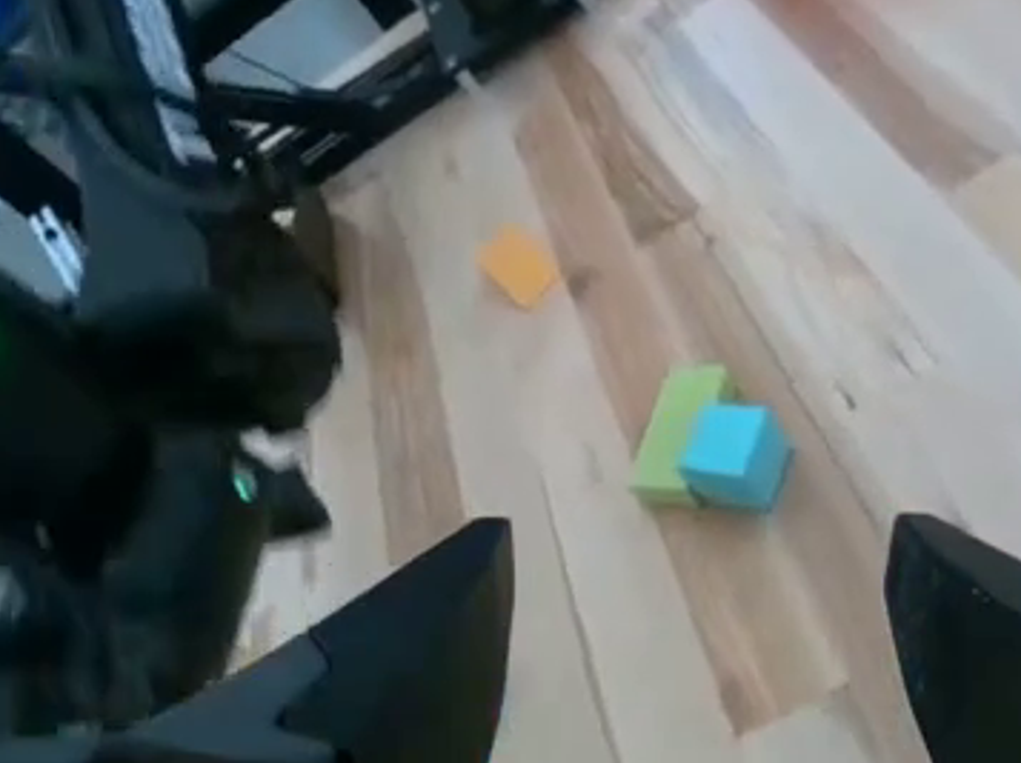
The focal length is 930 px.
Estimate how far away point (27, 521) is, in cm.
22.1
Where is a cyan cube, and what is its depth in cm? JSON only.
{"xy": [736, 455], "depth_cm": 35.0}
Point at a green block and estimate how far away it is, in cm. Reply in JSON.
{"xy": [699, 384], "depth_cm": 40.0}
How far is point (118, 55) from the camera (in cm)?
30.1
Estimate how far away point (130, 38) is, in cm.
30.2
